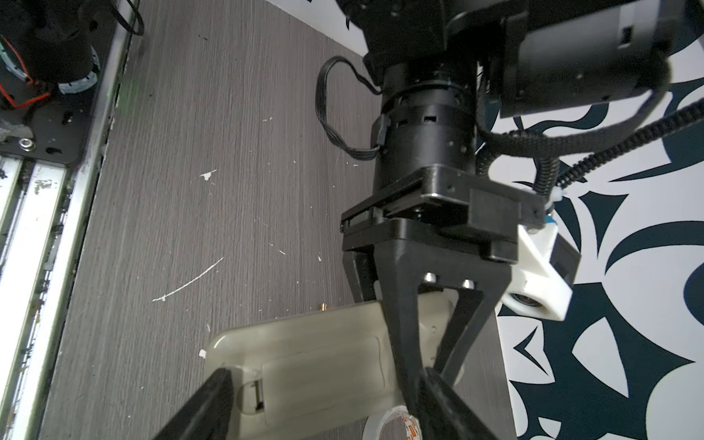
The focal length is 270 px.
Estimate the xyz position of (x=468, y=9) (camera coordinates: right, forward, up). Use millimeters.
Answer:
(52, 131, 89)

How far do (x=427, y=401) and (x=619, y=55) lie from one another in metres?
0.156

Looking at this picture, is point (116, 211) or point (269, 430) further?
point (116, 211)

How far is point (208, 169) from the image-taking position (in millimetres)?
321

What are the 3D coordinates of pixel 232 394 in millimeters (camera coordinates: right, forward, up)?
(-36, 75, -48)

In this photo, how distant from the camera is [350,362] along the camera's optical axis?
0.401ft

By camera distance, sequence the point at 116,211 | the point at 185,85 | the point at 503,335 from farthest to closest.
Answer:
the point at 503,335 → the point at 185,85 → the point at 116,211

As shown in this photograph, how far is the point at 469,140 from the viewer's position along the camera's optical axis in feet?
0.499

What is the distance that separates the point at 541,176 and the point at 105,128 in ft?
1.297

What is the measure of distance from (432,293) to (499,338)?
0.595m

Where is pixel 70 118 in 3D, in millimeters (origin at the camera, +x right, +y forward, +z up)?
(-280, 243, 96)

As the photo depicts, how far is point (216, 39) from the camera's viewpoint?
0.379 metres

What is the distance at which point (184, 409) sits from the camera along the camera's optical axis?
0.064m

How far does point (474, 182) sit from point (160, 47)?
1.344 feet

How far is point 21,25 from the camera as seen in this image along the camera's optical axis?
0.171m

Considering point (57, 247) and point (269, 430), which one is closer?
point (269, 430)

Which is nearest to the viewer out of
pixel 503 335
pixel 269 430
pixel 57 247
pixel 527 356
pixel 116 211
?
pixel 269 430

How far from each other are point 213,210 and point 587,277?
2.158 ft

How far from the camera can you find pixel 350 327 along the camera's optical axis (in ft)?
0.420

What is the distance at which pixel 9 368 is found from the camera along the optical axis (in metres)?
0.183

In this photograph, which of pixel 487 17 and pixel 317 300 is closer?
pixel 487 17

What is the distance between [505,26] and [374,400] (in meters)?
0.174

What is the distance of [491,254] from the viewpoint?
13.2 cm
